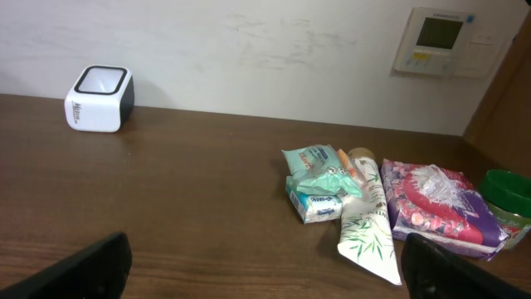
side offset from the jaws to the packet at [321, 178]: Right by 7 cm
L/R of the box at [437, 208] w.r.t. gripper: Right
the box at [437, 208] depth along approach from the fingertips: 19 cm
